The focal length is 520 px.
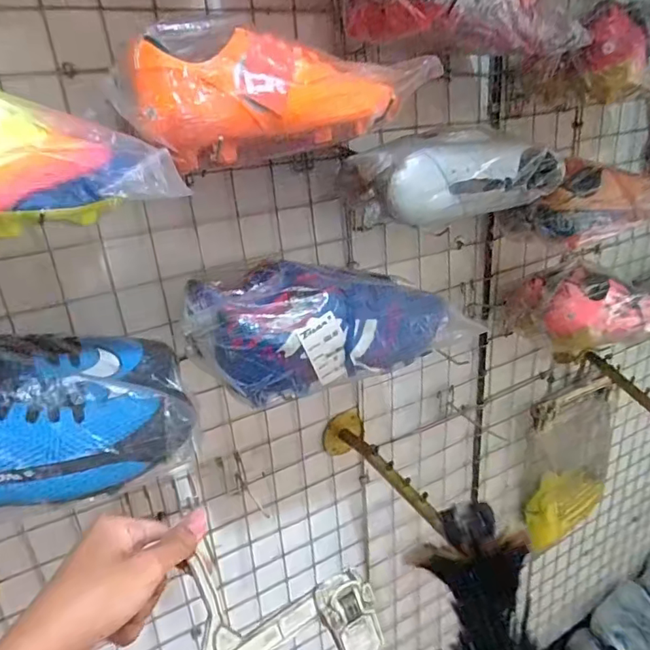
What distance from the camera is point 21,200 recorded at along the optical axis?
326 millimetres

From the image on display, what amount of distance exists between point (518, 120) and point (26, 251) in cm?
66.9

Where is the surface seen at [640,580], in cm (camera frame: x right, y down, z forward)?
(88.8, 71.9, 145.5)

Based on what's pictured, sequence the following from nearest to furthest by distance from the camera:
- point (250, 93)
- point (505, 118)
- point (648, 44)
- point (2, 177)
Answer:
point (2, 177) < point (250, 93) < point (648, 44) < point (505, 118)

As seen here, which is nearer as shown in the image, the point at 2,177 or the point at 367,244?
the point at 2,177

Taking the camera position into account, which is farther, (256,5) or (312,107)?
(256,5)

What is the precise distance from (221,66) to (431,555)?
1.387ft

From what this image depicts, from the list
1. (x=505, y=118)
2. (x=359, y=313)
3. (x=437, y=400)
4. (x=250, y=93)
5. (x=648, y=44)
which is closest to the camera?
(x=250, y=93)

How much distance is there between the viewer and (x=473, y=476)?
966 mm

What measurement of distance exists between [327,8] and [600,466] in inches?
41.18

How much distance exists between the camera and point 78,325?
0.537 metres

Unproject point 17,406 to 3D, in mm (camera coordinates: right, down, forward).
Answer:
(-229, 61, 384)

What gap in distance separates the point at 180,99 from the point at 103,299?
253 mm

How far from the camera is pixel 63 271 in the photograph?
51.6 cm

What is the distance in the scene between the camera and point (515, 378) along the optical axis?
3.057 feet

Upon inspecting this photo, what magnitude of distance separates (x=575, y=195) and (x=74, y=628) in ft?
2.121

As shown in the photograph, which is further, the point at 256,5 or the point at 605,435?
the point at 605,435

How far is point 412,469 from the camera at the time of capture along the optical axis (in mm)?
863

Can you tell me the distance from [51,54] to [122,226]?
0.529 ft

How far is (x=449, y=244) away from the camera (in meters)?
0.761

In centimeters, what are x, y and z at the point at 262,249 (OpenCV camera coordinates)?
(-7.5, -9.0, 61.8)

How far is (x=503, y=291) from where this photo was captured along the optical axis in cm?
85.3

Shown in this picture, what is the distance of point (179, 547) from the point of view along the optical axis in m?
0.330
